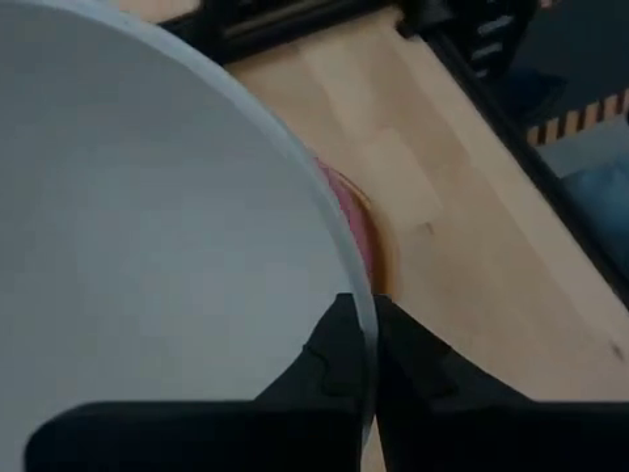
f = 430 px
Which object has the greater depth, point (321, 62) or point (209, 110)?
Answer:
point (321, 62)
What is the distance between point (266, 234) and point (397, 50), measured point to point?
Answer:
roughly 37.7 centimeters
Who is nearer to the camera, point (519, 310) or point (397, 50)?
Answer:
point (519, 310)
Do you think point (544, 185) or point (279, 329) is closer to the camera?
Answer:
point (279, 329)
